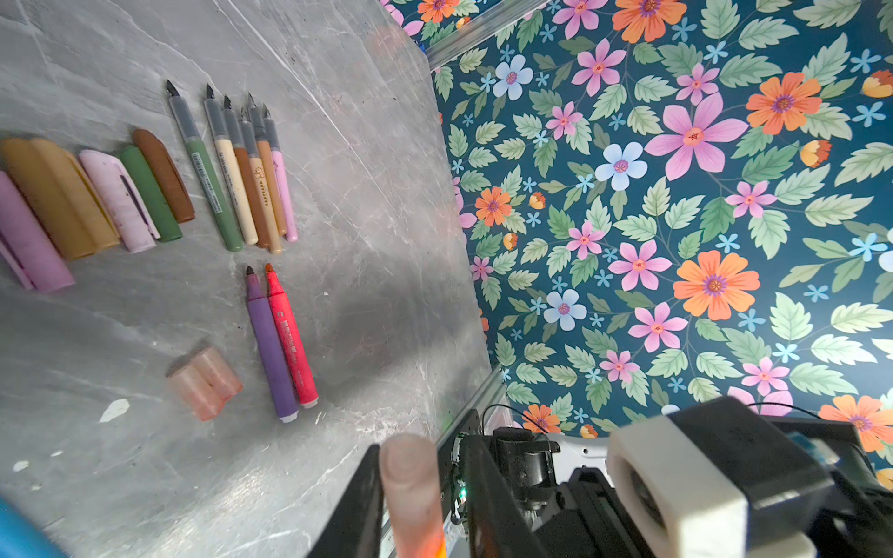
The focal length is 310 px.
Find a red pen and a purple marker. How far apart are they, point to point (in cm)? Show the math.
Red pen: pixel (286, 326), depth ≈ 26.8 cm
Purple marker: pixel (258, 305), depth ≈ 25.2 cm
Offset in the image plane ≈ 2.4 cm
Depth offset = 26.8 - 25.2 = 1.6 cm
Straight-line distance = √(offset in the image plane² + depth offset²) = √(2.4² + 1.6²) = 2.9 cm
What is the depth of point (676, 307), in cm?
60.9
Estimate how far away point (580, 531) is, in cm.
14.5
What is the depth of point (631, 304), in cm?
64.6
